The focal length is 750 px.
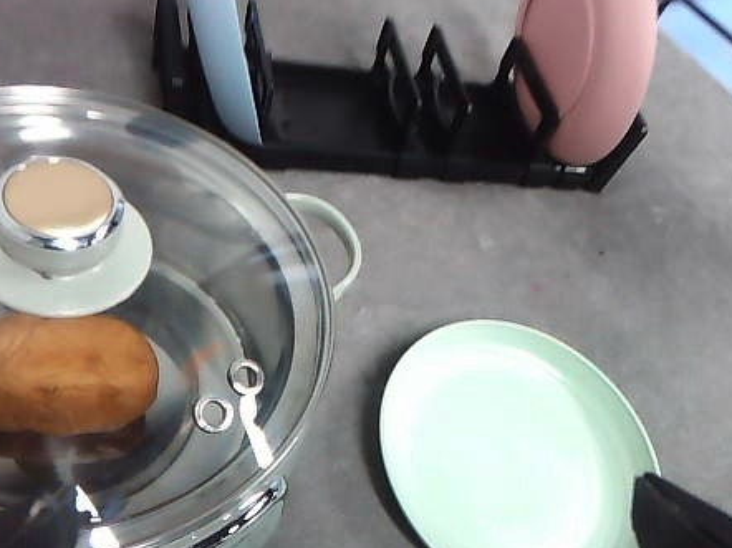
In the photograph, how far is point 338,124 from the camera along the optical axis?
661 mm

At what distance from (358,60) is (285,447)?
0.505 metres

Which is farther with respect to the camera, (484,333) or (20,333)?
(484,333)

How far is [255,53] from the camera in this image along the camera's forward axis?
617mm

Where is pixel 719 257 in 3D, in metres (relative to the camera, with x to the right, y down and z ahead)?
(0.335, -0.015, 0.718)

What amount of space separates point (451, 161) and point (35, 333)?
0.392 meters

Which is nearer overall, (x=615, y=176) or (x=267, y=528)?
(x=267, y=528)

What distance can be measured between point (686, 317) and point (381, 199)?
0.929 feet

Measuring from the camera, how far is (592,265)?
65.6 centimetres

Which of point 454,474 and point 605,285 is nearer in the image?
point 454,474

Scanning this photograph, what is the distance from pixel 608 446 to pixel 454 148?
11.77 inches

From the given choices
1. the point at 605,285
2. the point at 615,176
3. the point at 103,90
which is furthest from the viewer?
the point at 615,176

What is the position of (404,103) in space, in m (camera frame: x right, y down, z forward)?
(0.033, -0.142, 0.639)

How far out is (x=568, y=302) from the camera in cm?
62.2

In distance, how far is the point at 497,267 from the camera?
0.622 metres

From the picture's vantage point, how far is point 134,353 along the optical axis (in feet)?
1.221

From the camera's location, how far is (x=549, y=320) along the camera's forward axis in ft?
1.979

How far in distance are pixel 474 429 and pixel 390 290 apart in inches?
4.93

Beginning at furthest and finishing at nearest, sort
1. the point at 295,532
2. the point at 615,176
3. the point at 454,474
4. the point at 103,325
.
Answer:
the point at 615,176
the point at 454,474
the point at 295,532
the point at 103,325

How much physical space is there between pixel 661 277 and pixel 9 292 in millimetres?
556

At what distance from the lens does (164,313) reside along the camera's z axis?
0.456 metres

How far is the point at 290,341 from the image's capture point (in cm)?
36.9

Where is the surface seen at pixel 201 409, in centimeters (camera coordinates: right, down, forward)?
(-6.6, 5.5, 30.0)
